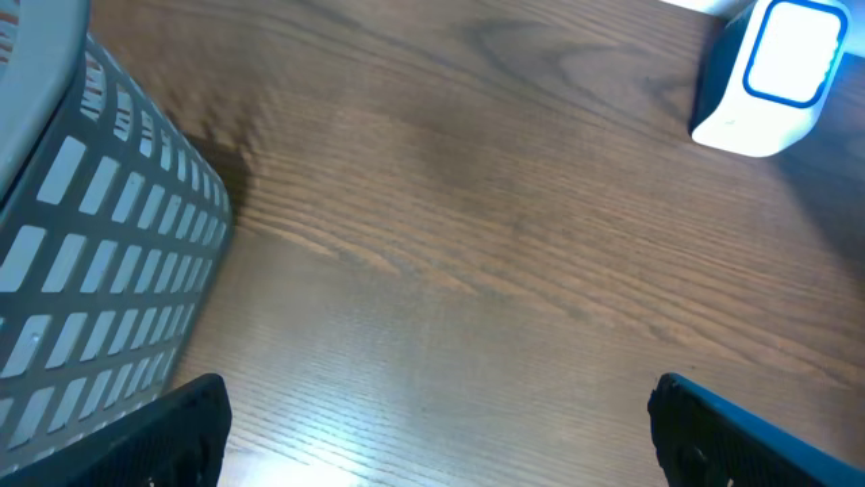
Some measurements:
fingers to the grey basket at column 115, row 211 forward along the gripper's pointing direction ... 0.12 m
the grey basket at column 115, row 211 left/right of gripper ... left
